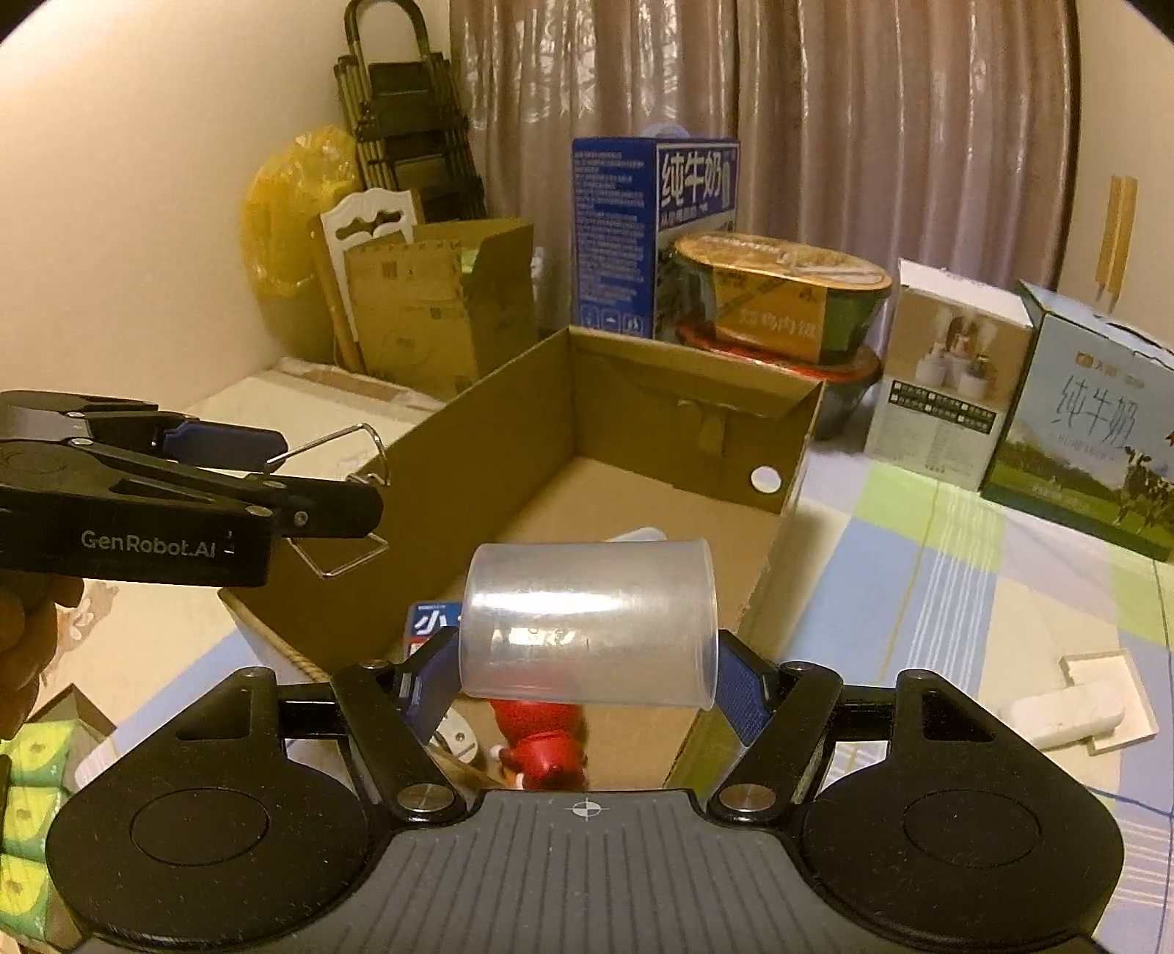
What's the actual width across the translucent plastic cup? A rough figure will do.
About 4 centimetres.
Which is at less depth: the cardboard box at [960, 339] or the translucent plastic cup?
The translucent plastic cup.
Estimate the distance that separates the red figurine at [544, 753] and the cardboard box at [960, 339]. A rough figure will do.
About 45 centimetres.
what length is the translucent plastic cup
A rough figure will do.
About 6 centimetres.
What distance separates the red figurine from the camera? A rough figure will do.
About 26 centimetres.
